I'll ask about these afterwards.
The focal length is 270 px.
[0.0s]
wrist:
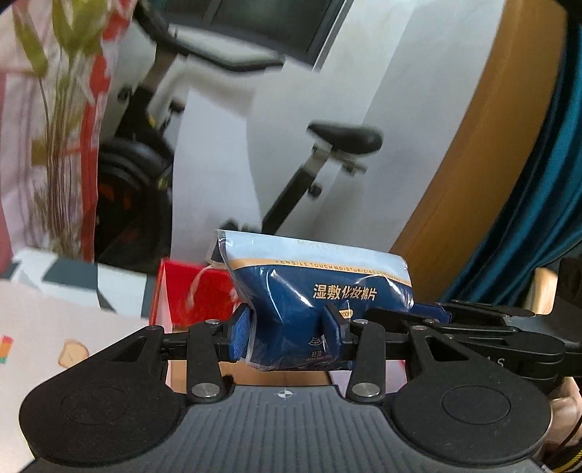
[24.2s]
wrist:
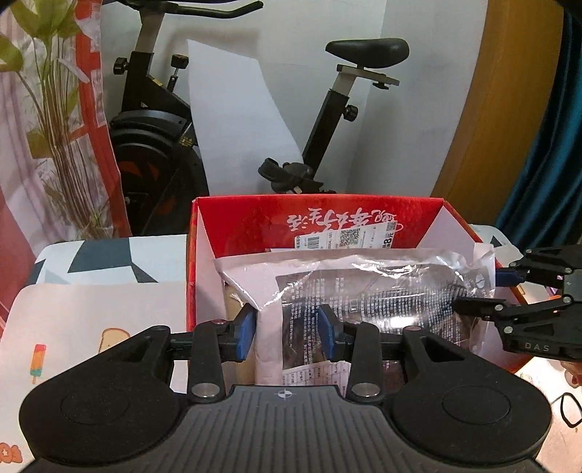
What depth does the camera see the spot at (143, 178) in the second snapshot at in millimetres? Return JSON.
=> {"answer_mm": 748}
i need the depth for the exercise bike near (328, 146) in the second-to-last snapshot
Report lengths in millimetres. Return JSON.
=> {"answer_mm": 856}
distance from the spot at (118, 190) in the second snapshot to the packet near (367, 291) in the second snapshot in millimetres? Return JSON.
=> {"answer_mm": 713}
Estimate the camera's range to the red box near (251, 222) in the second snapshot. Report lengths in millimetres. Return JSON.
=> {"answer_mm": 269}
